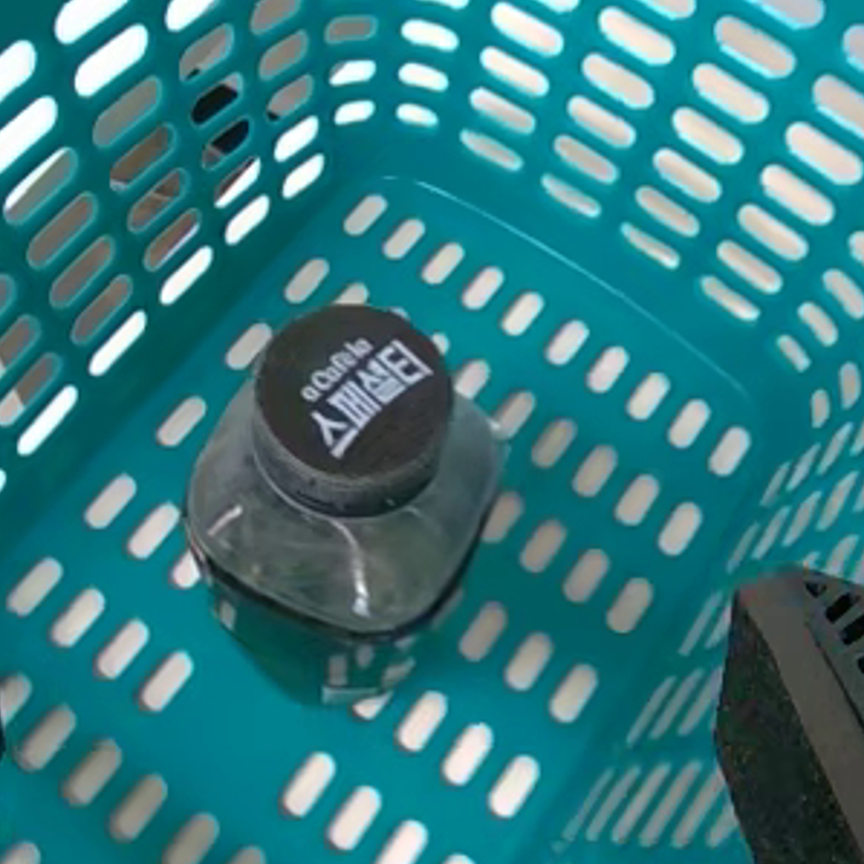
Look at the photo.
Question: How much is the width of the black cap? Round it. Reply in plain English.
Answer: About 0.04 metres.

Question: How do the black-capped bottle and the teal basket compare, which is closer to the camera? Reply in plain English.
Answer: The nearer one is the black-capped bottle.

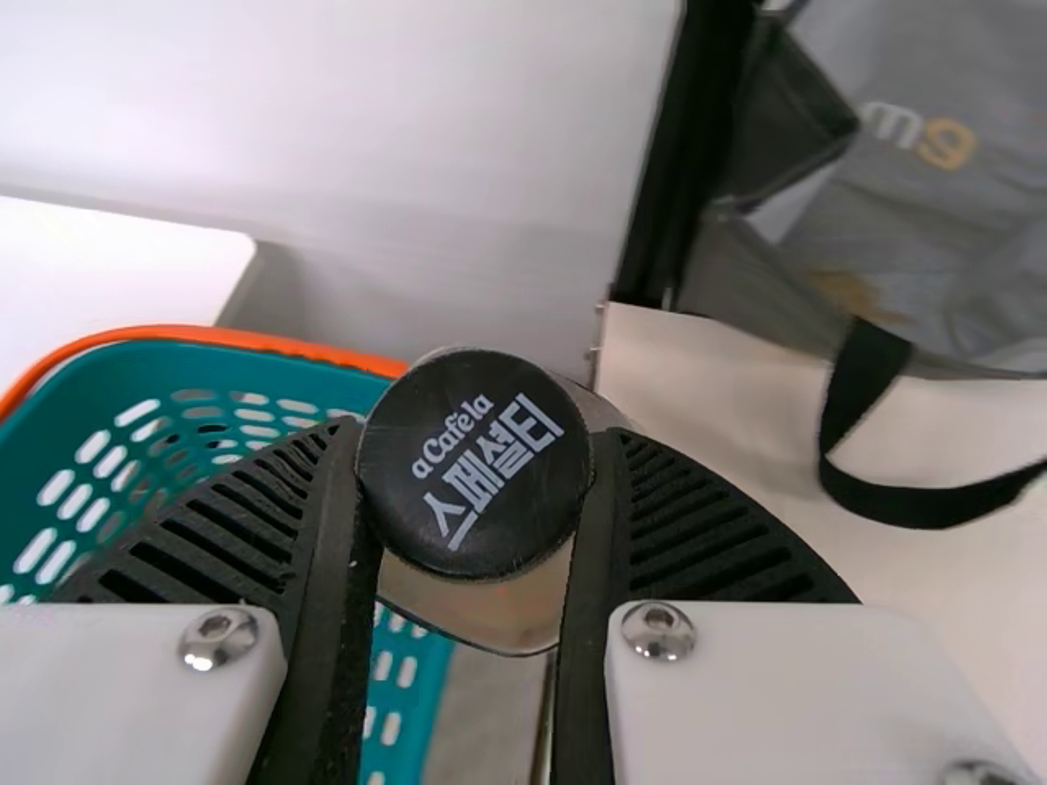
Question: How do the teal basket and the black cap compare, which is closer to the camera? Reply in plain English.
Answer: The nearer one is the black cap.

